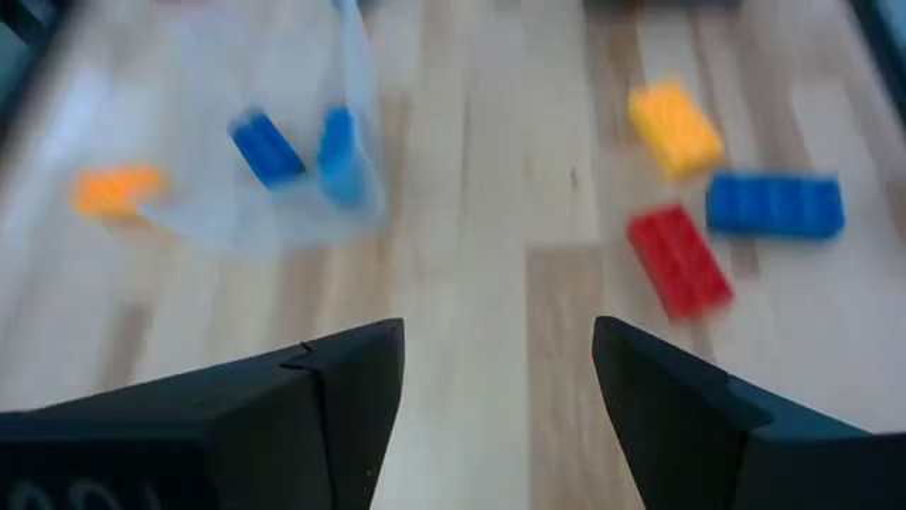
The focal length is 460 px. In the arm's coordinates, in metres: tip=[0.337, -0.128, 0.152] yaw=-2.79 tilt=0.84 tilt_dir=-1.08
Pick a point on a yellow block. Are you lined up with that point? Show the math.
Yellow block: at (677, 132)
Spot straight below the gripper: (524, 430)
Offset right in the picture ~ 0.110 m
Offset up in the picture ~ 0.172 m
Picture right, in the arm's axes = (cos(yaw), sin(yaw)) = (cos(-2.79), sin(-2.79)) = (-0.939, -0.344)
Picture up, in the arm's axes = (-sin(yaw), cos(yaw)) = (0.344, -0.939)
Move = offset right * picture right + offset up * picture up = 0.110 * (-0.939, -0.344) + 0.172 * (0.344, -0.939) = (-0.044, -0.199) m
Goal = tip + move = (0.337, -0.128) + (-0.044, -0.199) = (0.293, -0.327) m
Distance to move = sqrt((-0.044)**2 + (-0.199)**2) = 0.204 m
Lined up (within 0.02 m)? 0.204 >= 0.02, so no
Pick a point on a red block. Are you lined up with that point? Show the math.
Red block: at (694, 289)
Spot straight below the gripper: (524, 430)
Offset right in the picture ~ 0.098 m
Offset up in the picture ~ 0.066 m
Picture right, in the arm's axes = (cos(yaw), sin(yaw)) = (cos(-2.79), sin(-2.79)) = (-0.939, -0.344)
Picture up, in the arm's axes = (-sin(yaw), cos(yaw)) = (0.344, -0.939)
Move = offset right * picture right + offset up * picture up = 0.098 * (-0.939, -0.344) + 0.066 * (0.344, -0.939) = (-0.069, -0.096) m
Goal = tip + move = (0.337, -0.128) + (-0.069, -0.096) = (0.268, -0.224) m
Distance to move = sqrt((-0.069)**2 + (-0.096)**2) = 0.118 m
Lined up (within 0.02 m)? 0.118 >= 0.02, so no
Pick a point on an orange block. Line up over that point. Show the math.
Orange block: at (115, 189)
Spot straight below the gripper: (524, 430)
Offset right in the picture ~ -0.309 m
Offset up in the picture ~ 0.184 m
Picture right, in the arm's axes = (cos(yaw), sin(yaw)) = (cos(-2.79), sin(-2.79)) = (-0.939, -0.344)
Picture up, in the arm's axes = (-sin(yaw), cos(yaw)) = (0.344, -0.939)
Move = offset right * picture right + offset up * picture up = -0.309 * (-0.939, -0.344) + 0.184 * (0.344, -0.939) = (0.353, -0.066) m
Goal = tip + move = (0.337, -0.128) + (0.353, -0.066) = (0.690, -0.194) m
Distance to move = sqrt(0.353**2 + (-0.066)**2) = 0.359 m
Already lined up (within 0.02 m)? 0.359 >= 0.02, so no
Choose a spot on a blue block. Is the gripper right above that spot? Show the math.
Blue block: at (762, 204)
Spot straight below the gripper: (524, 430)
Offset right in the picture ~ 0.146 m
Offset up in the picture ~ 0.116 m
Picture right, in the arm's axes = (cos(yaw), sin(yaw)) = (cos(-2.79), sin(-2.79)) = (-0.939, -0.344)
Picture up, in the arm's axes = (-sin(yaw), cos(yaw)) = (0.344, -0.939)
Move = offset right * picture right + offset up * picture up = 0.146 * (-0.939, -0.344) + 0.116 * (0.344, -0.939) = (-0.097, -0.159) m
Goal = tip + move = (0.337, -0.128) + (-0.097, -0.159) = (0.240, -0.287) m
Distance to move = sqrt((-0.097)**2 + (-0.159)**2) = 0.186 m
Lined up (within 0.02 m)? 0.186 >= 0.02, so no
